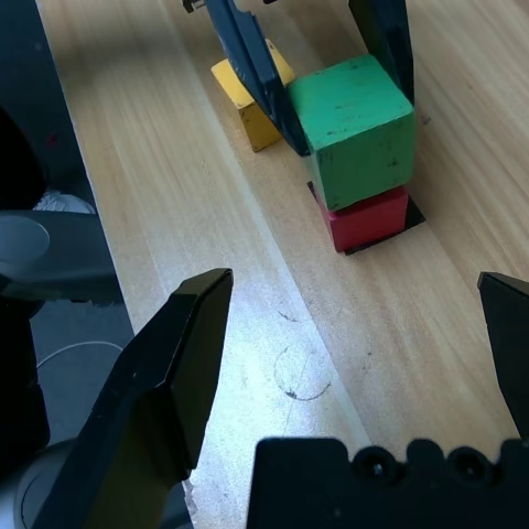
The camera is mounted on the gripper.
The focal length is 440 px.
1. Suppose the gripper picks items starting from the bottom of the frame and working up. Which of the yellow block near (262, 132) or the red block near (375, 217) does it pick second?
the yellow block
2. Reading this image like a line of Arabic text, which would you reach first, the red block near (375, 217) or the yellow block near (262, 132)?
the red block
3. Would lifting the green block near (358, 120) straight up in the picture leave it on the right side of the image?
yes
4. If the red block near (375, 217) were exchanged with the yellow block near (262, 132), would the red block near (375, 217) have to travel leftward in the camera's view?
yes
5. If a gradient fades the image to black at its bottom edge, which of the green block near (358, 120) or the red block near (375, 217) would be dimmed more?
the red block
